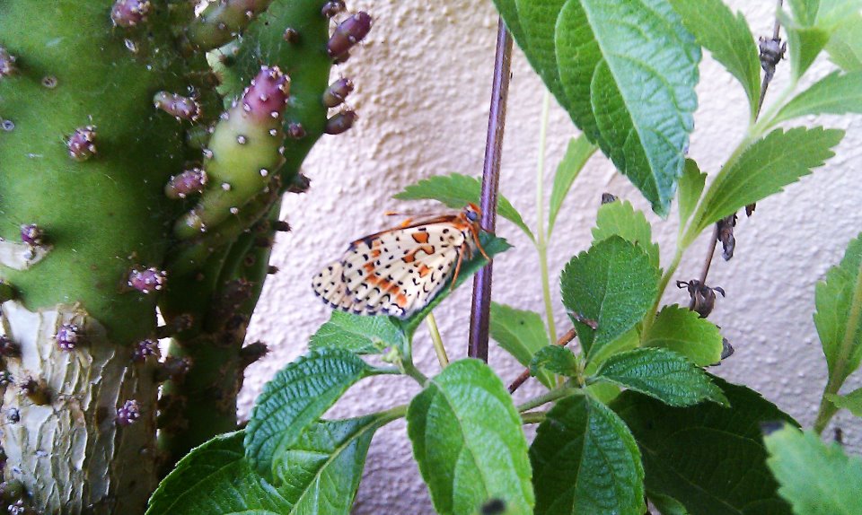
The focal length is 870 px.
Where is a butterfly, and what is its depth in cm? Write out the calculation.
Pixel: (401, 265)
Edges: (322, 299), (479, 231)
Size in the image = sqrt((479 - 322)^2 + (299 - 231)^2) = 171 px
Actual size: about 2.5 cm
Distance = focal length * actual size / size in the image = 870 * 2.5 / 171 = 12.7 cm
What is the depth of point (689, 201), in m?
0.144
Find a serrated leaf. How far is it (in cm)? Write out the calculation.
Pixel: (766, 170)
Edges: (692, 235), (836, 129)
Size in the image = sqrt((836 - 692)^2 + (235 - 129)^2) = 179 px
Actual size: about 2.8 cm
Distance = focal length * actual size / size in the image = 870 * 2.8 / 179 = 13.6 cm
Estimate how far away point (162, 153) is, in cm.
12.6
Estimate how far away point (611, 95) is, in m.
0.109
